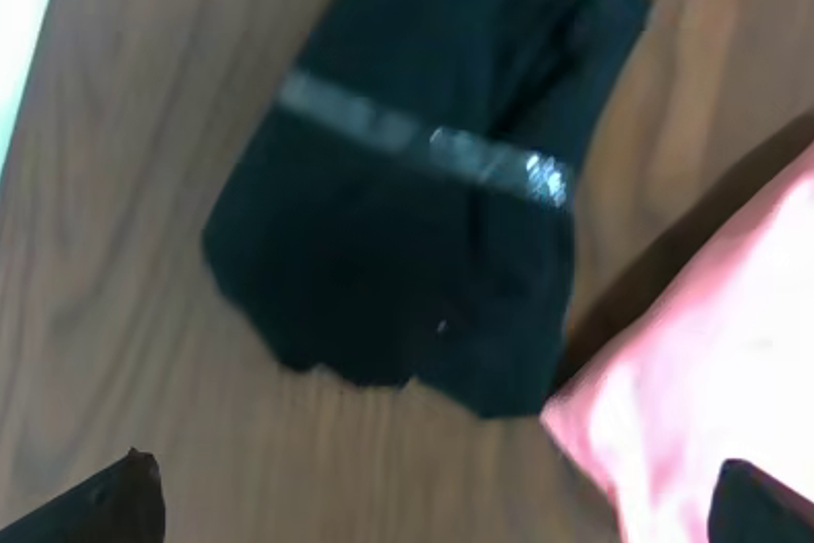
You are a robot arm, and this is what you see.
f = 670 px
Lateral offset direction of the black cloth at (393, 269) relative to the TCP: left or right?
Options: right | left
left
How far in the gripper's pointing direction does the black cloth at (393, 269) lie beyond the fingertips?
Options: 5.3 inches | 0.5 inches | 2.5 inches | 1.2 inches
5.3 inches
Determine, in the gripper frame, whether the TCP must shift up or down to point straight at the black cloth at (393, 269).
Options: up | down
down
